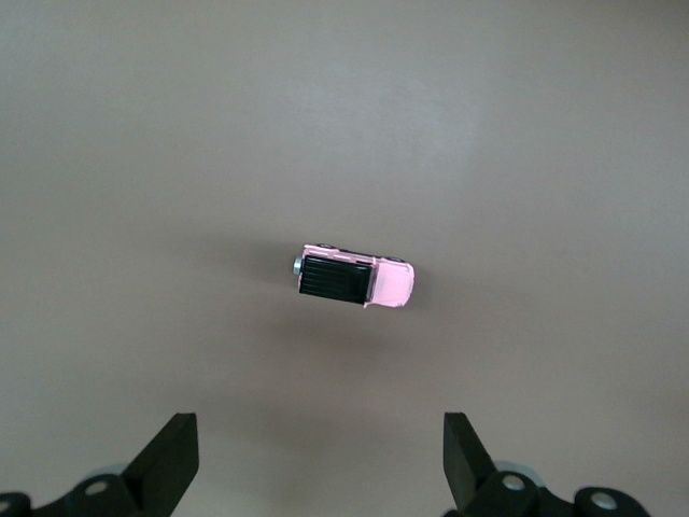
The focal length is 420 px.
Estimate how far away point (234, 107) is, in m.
0.44
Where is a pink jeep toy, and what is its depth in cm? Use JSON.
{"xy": [334, 274], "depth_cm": 43.7}
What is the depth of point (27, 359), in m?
0.51
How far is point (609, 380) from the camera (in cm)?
49.4
